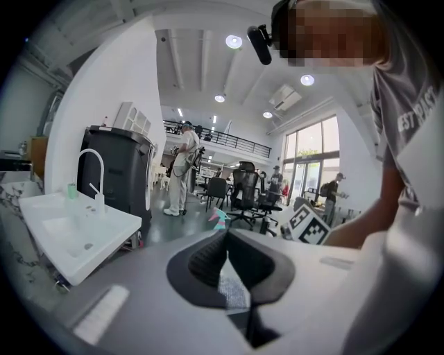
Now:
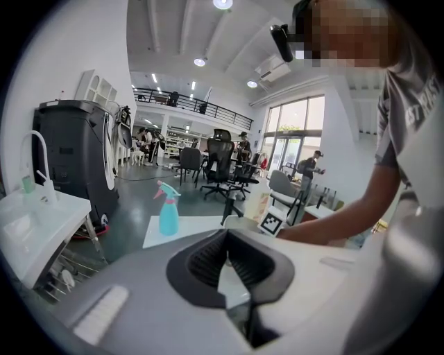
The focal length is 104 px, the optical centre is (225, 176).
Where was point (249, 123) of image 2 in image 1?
[267, 151]
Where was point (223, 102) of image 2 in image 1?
[242, 133]
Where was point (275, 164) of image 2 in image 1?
[297, 190]
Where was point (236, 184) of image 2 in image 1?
[259, 211]
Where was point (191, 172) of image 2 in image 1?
[215, 200]
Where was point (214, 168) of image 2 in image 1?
[239, 197]
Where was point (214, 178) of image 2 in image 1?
[239, 206]
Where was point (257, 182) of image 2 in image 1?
[280, 209]
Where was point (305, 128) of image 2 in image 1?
[323, 151]
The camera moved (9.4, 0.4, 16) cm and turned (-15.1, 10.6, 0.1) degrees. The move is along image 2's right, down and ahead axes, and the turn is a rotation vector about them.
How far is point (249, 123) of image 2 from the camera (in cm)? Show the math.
In image 1: (267, 151)
Lens distortion: too large to triangulate
Depth by eye ≈ 605.9 cm
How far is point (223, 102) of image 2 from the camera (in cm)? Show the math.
In image 1: (242, 133)
Lens distortion: too large to triangulate
Depth by eye ≈ 517.9 cm
